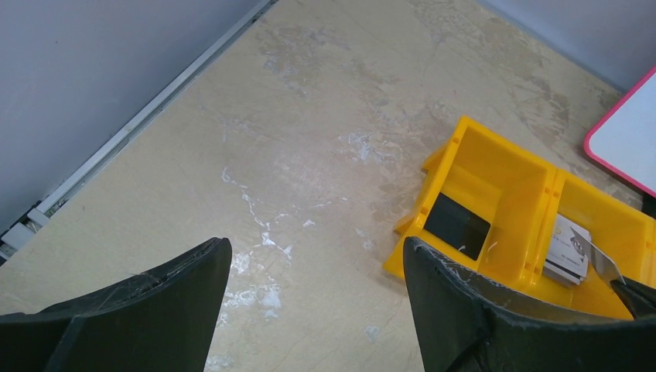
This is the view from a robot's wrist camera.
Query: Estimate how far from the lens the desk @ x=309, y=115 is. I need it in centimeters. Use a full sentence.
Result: The camera sees the desk @ x=309, y=115 at a depth of 41.7 centimeters.
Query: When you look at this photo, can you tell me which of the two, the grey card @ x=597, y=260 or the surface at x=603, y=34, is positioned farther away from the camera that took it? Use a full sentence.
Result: Of the grey card @ x=597, y=260 and the surface at x=603, y=34, the one with the larger depth is the surface at x=603, y=34.
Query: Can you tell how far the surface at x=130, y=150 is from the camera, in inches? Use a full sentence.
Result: The z-distance from the camera to the surface at x=130, y=150 is 14.4 inches.
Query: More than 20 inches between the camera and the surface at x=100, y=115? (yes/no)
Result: No.
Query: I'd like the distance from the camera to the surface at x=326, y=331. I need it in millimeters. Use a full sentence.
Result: The distance from the camera to the surface at x=326, y=331 is 339 millimeters.
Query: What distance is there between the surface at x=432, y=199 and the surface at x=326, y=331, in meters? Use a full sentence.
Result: Taking depth into account, the surface at x=432, y=199 and the surface at x=326, y=331 are 0.171 meters apart.
